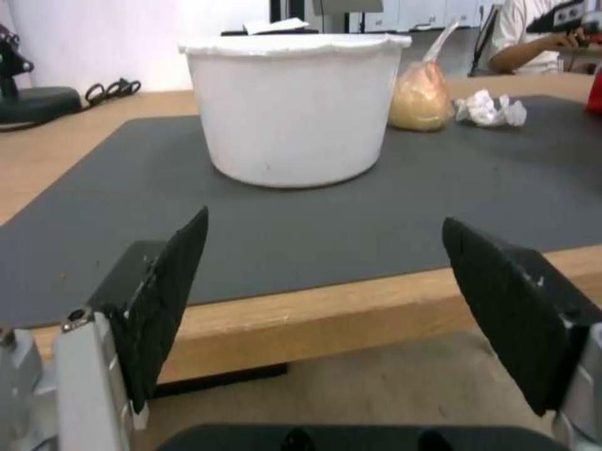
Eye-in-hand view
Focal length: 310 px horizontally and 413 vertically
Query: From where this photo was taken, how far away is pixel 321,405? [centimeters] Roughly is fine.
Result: 102
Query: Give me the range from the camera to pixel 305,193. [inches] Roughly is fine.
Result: 10
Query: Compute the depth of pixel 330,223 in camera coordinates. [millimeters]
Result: 224
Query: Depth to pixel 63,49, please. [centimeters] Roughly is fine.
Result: 69
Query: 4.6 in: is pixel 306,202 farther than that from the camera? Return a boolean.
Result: true
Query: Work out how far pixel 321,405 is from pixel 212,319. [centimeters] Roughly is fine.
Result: 97
